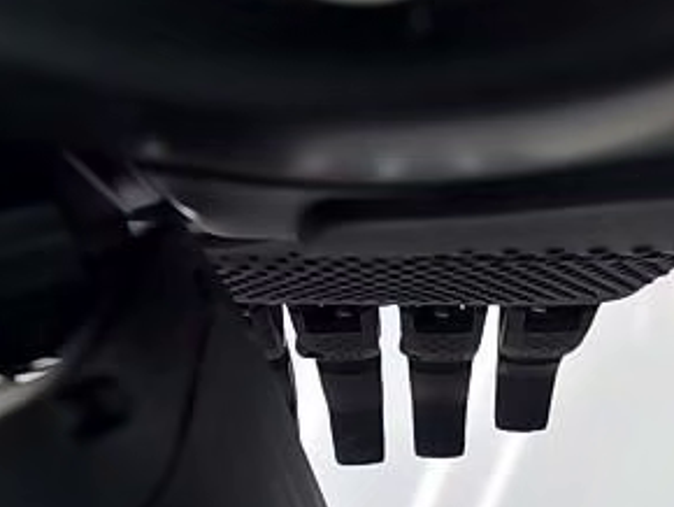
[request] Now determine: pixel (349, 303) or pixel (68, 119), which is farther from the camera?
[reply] pixel (349, 303)
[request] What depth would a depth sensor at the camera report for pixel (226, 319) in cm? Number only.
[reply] 6.2
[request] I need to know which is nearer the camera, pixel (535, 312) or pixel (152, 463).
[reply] pixel (152, 463)
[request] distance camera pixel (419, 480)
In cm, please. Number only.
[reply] 53.0
